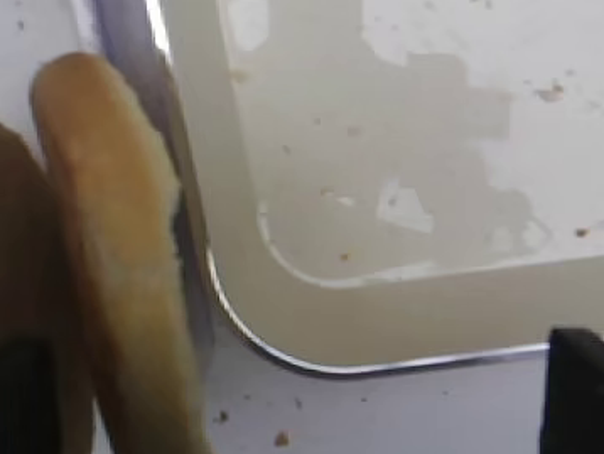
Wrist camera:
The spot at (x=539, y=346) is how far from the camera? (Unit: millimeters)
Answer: About 175 millimeters.
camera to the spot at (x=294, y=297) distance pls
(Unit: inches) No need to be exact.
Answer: About 7 inches.
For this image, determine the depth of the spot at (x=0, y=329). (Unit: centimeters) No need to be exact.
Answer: About 13 centimeters.
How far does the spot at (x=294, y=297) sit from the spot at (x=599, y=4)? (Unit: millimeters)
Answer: About 92 millimeters.
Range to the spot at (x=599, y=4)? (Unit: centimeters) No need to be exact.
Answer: About 18 centimeters.
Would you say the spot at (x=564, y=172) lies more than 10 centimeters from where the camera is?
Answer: Yes.
